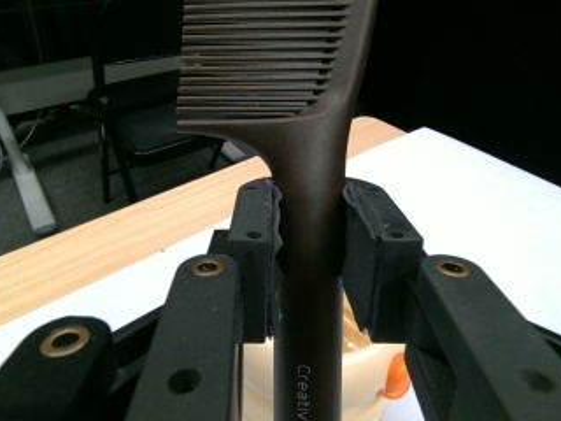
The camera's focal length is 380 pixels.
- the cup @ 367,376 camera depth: 0.153 meters
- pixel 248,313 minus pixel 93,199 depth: -1.306 meters
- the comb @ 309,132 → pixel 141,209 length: 0.340 meters
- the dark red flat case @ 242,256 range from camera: Not in frame
